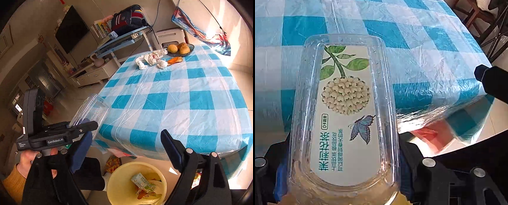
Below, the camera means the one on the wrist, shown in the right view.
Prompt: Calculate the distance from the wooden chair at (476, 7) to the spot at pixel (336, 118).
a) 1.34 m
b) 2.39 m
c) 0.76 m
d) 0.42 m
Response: a) 1.34 m

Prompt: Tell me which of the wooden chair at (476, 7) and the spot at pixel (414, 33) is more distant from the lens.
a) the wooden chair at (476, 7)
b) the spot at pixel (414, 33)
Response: a) the wooden chair at (476, 7)

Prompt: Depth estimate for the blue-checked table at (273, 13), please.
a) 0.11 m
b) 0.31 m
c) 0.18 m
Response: c) 0.18 m

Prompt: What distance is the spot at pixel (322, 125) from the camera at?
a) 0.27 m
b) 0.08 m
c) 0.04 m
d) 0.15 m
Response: b) 0.08 m

